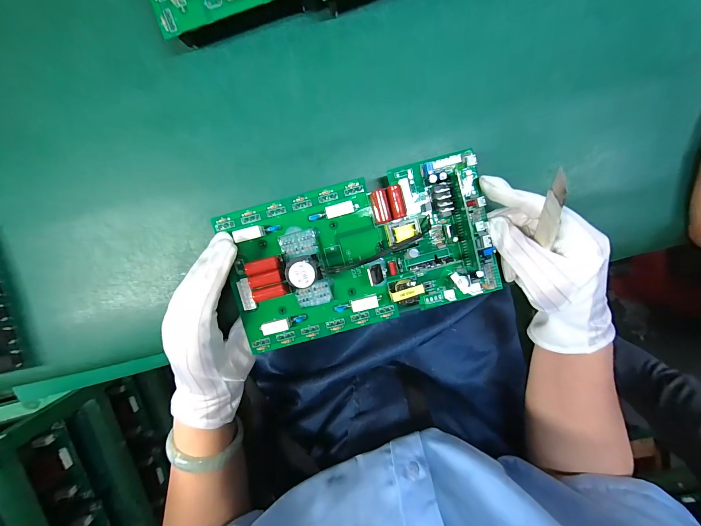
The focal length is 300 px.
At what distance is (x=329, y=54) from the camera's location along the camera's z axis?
0.268 m

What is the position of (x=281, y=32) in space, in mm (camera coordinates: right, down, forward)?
(-61, -204, 262)

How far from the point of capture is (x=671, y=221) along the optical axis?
293 millimetres

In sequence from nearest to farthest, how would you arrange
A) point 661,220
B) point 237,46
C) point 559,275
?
point 559,275
point 237,46
point 661,220

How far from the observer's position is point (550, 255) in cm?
23.1

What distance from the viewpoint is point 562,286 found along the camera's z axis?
0.746 ft

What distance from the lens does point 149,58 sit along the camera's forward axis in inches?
10.52

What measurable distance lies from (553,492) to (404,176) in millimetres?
315

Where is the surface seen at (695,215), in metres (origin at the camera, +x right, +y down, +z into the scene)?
(0.324, -0.045, 0.278)

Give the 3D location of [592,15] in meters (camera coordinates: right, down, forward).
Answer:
(0.221, -0.226, 0.270)

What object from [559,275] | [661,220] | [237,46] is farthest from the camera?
[661,220]

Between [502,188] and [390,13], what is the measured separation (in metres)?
0.185

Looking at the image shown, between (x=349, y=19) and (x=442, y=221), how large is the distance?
7.75 inches

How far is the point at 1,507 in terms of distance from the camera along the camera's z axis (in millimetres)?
309

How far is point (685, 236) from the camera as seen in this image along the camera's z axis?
29.1cm

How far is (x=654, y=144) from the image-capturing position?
0.908 ft

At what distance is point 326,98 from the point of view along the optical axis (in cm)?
27.7

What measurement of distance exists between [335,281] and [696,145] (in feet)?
1.178

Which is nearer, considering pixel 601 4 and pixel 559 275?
pixel 559 275

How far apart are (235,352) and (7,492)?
1.015ft

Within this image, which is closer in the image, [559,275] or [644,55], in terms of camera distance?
[559,275]

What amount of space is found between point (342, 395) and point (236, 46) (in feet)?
1.307
